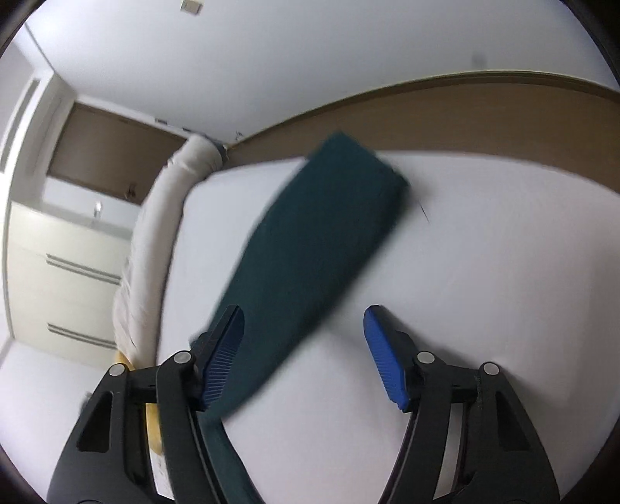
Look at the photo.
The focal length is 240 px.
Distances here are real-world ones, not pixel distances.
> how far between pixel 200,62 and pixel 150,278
1098 mm
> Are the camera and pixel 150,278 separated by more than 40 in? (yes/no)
no
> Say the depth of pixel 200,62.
877 mm
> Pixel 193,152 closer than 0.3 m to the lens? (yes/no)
no
